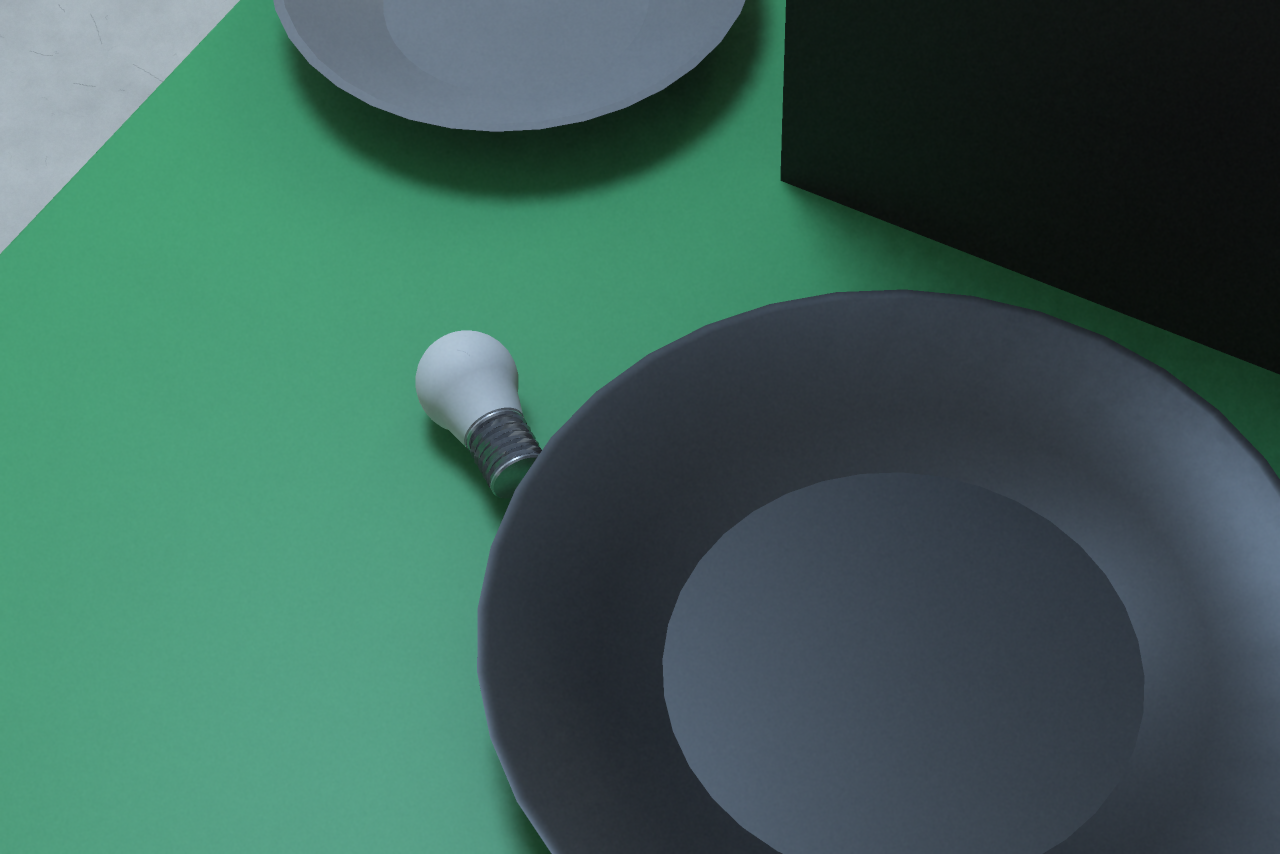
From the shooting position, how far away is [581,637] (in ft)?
2.037

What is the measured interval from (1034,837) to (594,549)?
0.424 feet

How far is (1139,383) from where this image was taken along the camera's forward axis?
2.133 feet

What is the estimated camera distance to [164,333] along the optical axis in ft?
2.287

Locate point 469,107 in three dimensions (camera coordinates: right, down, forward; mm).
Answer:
(-49, -92, 728)

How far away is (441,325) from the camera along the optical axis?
0.696 m

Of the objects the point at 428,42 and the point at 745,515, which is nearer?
the point at 745,515

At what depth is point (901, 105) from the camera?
0.676 metres

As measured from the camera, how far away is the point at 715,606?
635mm

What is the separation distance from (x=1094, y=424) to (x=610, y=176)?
0.163m

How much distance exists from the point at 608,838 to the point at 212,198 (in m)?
0.244

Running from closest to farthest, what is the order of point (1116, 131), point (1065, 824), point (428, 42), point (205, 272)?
point (1065, 824)
point (1116, 131)
point (205, 272)
point (428, 42)

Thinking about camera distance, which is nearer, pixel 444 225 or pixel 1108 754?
pixel 1108 754

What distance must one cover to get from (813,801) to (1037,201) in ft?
0.588

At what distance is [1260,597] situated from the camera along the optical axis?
61.7 centimetres

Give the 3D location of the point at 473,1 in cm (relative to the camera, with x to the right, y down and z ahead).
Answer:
(-5.0, -12.9, 76.6)

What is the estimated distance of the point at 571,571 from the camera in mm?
629

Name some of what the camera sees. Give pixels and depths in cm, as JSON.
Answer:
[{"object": "bulb", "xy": [479, 405], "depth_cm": 65.2}]
